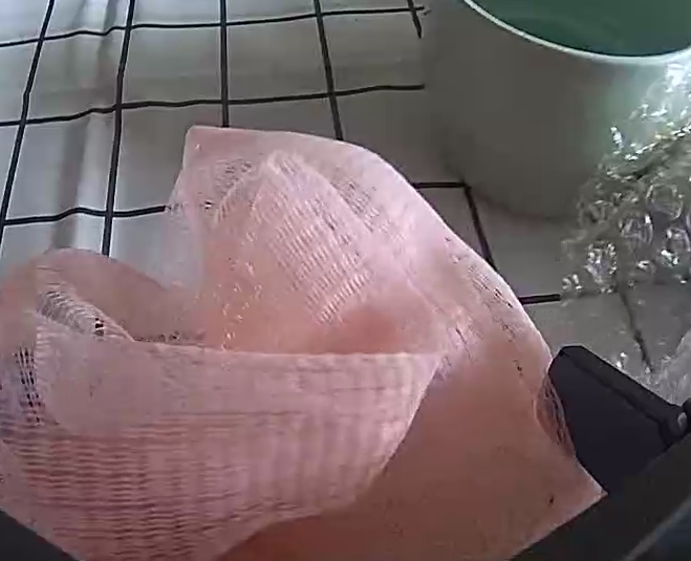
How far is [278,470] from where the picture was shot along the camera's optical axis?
0.117 metres

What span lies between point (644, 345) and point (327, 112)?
0.129 m

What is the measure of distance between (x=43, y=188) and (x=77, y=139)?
23 millimetres

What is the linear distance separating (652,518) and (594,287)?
15.6 centimetres

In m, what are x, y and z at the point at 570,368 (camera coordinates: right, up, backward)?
(0.037, -0.015, -0.125)

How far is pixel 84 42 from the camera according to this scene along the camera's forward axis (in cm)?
28.2

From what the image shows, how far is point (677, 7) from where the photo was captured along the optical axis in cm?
21.1

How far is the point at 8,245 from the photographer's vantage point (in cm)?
22.7

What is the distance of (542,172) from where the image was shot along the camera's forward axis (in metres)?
0.212

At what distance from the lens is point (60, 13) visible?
292 mm

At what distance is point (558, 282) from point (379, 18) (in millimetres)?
132

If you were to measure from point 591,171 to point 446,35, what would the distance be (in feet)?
0.178

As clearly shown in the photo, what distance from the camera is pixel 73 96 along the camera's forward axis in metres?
0.265

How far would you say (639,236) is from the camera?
7.69 inches

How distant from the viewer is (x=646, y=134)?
196 millimetres

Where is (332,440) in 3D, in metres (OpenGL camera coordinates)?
(-0.002, -0.024, -0.118)

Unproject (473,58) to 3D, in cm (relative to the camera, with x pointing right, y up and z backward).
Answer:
(3.3, 5.6, -19.3)
